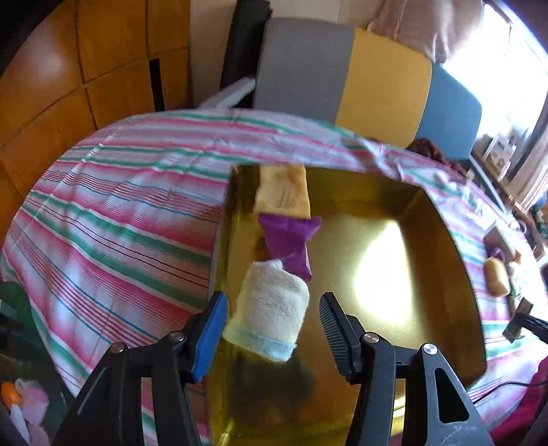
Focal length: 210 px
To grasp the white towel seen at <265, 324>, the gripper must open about 0.05 m.
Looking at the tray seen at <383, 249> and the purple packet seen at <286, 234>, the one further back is the tray.
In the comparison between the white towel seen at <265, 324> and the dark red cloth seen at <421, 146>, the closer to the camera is the white towel.
